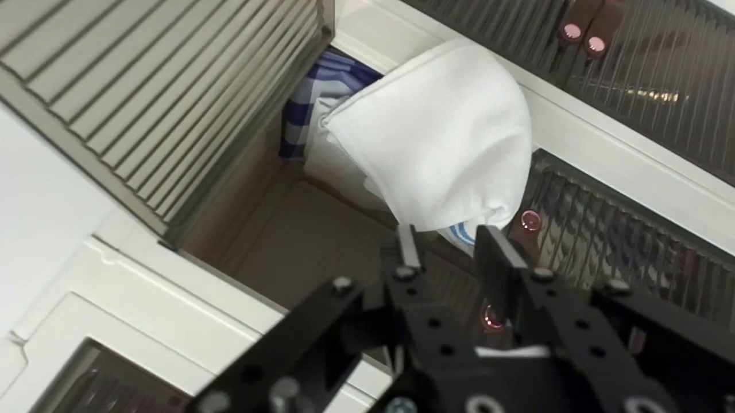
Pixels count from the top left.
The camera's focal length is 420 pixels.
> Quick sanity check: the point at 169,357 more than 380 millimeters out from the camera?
no
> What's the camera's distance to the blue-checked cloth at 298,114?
around 423 millimeters
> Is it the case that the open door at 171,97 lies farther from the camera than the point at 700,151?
no
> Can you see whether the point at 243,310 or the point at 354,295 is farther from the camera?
the point at 243,310
